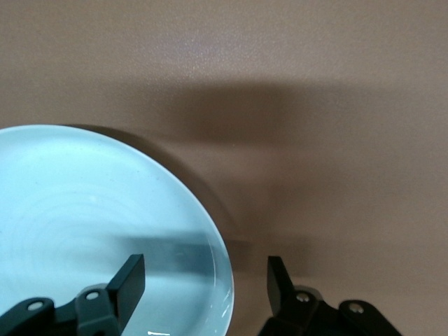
depth of the plate at [86, 202]
(in cm)
=> 15.5
Which way and how far, horizontally and vertically, to line the fingers up with the plate at [86, 202] in cm? Positive means right and up.
=> (-7.0, 4.1)
